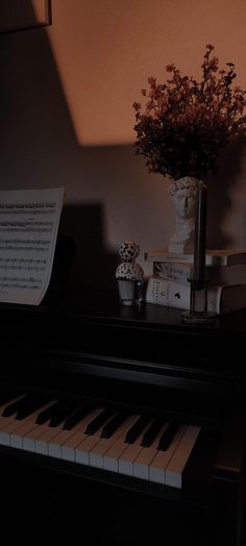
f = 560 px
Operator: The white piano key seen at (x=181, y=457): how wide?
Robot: 19 millimeters
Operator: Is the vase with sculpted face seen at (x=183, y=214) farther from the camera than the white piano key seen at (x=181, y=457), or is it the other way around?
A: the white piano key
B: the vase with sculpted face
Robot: B
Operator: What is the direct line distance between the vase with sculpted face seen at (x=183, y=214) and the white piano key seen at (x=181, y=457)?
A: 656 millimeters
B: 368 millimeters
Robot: B
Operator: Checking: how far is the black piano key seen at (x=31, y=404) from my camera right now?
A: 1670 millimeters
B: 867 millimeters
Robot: B
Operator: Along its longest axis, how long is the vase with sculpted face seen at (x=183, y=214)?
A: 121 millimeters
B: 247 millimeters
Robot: A
